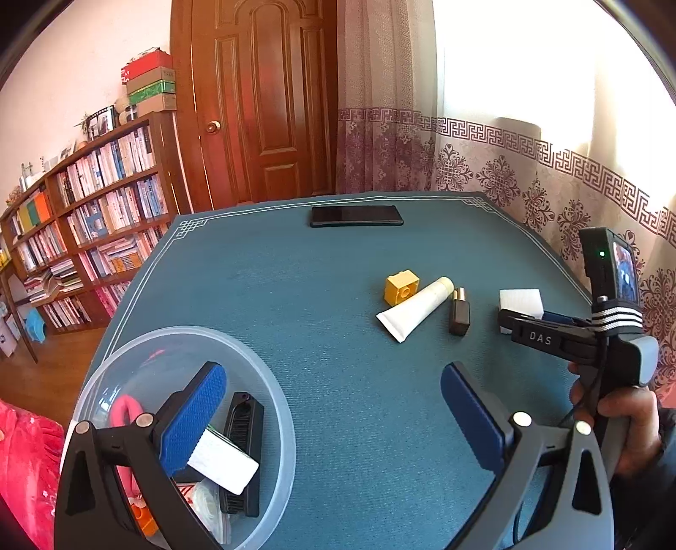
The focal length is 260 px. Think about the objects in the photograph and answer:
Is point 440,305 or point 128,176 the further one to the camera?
point 128,176

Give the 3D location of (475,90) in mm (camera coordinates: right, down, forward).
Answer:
(346, -483, 418)

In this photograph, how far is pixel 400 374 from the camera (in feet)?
0.725

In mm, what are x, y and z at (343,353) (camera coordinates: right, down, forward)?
(9, 61, 243)

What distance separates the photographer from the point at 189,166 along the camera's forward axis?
1.062 metres

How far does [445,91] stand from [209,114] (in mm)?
1041

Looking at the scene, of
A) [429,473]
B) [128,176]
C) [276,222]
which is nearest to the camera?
[429,473]

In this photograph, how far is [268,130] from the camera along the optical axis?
105.2cm

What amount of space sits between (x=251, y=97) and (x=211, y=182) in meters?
0.474

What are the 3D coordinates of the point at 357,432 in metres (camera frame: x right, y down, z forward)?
(0.019, 0.113, 0.182)

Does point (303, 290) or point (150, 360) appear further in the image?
point (303, 290)

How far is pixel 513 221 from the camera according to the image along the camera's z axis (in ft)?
1.522

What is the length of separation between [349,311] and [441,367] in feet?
0.382

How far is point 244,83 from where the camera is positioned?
2.858 feet

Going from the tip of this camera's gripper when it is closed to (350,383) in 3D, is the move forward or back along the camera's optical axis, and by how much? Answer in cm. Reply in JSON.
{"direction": "forward", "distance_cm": 8.7}

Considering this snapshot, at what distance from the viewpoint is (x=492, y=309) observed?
273 mm

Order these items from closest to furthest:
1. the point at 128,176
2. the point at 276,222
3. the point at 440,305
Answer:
1. the point at 440,305
2. the point at 276,222
3. the point at 128,176

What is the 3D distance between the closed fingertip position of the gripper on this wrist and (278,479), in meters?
0.089

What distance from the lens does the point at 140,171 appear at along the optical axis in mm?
859

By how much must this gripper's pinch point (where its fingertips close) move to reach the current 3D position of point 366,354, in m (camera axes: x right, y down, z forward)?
(0.032, 0.027, 0.109)

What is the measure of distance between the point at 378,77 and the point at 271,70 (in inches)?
25.16

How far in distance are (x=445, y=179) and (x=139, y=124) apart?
121.9 centimetres

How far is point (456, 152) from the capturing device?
527 millimetres

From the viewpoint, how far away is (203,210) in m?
1.218

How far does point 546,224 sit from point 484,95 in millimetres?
348

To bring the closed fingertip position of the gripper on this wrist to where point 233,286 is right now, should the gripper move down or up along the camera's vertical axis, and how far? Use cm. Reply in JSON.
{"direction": "up", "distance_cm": 3.8}

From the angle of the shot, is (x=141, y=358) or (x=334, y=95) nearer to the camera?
(x=141, y=358)
